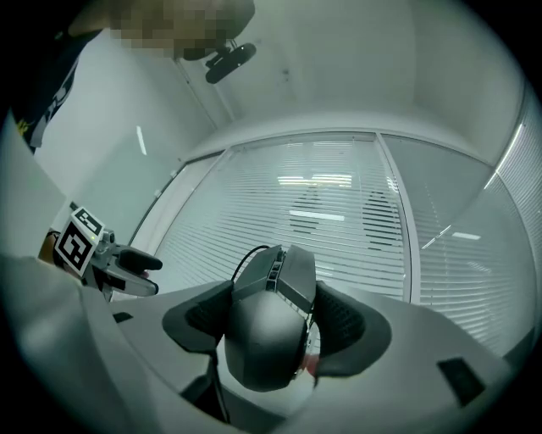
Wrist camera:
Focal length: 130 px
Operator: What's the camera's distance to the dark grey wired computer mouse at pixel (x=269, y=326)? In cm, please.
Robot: 6.9cm
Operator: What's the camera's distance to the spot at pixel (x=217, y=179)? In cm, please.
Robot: 99.0cm
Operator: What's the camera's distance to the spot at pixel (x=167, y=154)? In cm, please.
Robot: 150.9cm
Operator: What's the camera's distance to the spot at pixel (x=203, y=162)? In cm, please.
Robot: 147.4cm
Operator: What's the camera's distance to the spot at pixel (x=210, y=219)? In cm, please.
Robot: 71.8cm
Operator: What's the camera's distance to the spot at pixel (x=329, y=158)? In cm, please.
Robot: 71.8cm
